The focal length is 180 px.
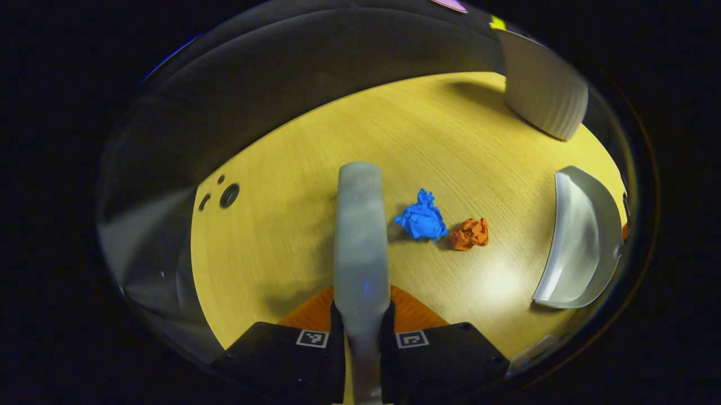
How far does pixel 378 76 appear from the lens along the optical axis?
308mm

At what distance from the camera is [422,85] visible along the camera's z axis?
0.997 feet

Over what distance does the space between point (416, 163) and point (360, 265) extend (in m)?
0.15

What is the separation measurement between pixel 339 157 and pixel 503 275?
25.5cm

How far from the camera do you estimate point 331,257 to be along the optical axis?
6.76 inches

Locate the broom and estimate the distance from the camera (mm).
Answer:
(360,235), 121 mm

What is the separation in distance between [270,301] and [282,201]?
0.472 ft

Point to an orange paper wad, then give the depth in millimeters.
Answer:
[468,233], 141 millimeters

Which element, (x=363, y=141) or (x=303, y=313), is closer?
(x=303, y=313)

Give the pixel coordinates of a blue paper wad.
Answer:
(422,218)

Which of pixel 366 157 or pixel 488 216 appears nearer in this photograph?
pixel 488 216

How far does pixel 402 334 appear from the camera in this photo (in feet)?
0.22

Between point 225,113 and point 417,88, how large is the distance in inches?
15.72

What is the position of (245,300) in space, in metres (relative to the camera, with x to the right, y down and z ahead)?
(-0.146, 0.136, 0.165)

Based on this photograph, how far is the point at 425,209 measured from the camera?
6.00 inches

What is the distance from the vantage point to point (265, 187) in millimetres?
242

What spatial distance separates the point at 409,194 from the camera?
0.19 m

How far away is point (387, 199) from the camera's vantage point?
0.19 meters

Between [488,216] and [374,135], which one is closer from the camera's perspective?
[488,216]

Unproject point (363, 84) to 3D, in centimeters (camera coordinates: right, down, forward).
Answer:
(0.8, -31.2, 31.5)
